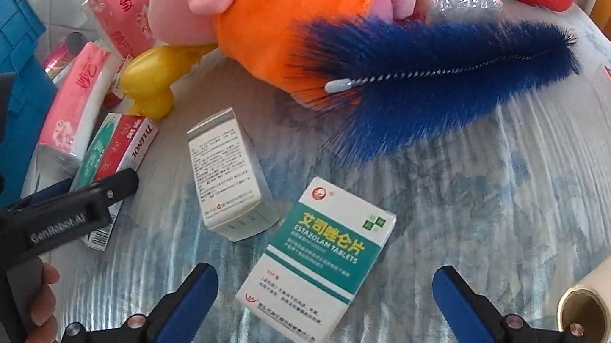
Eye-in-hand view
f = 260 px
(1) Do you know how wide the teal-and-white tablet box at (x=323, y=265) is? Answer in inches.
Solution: roughly 1.5 in
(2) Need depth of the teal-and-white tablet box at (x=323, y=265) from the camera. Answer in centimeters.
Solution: roughly 8.9 cm
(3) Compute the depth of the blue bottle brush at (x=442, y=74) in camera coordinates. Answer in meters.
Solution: roughly 0.121 m
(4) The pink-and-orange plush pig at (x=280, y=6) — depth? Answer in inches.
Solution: roughly 4.0 in
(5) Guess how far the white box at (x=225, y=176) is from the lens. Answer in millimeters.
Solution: roughly 115 mm
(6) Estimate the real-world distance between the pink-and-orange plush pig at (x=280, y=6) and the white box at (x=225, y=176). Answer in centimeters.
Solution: roughly 8.7 cm
